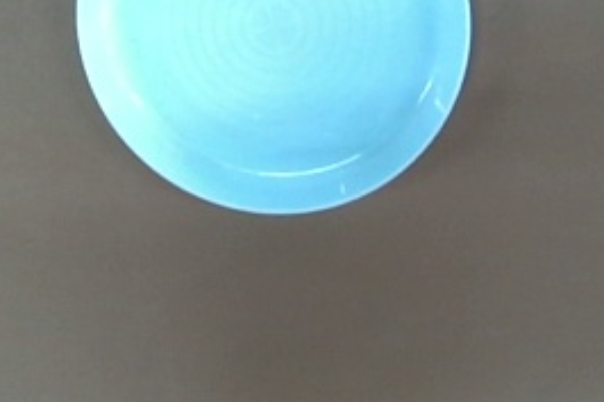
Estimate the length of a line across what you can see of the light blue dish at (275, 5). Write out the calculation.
Physical span ≈ 18.5 cm
Edges: (78, 19), (468, 19)
Span in the image = 468 - 78 = 390 px
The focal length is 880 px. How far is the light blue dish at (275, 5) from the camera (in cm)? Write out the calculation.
Distance = focal length · physical span / span in the image = 880 · 18.5 / 390 = 41.7 cm
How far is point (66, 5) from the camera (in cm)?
43.6
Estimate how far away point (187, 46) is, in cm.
43.6
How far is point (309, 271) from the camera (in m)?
0.48
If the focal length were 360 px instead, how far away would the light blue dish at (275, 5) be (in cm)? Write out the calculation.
Distance = focal length · physical span / span in the image = 360 · 18.5 / 390 = 17.1 cm
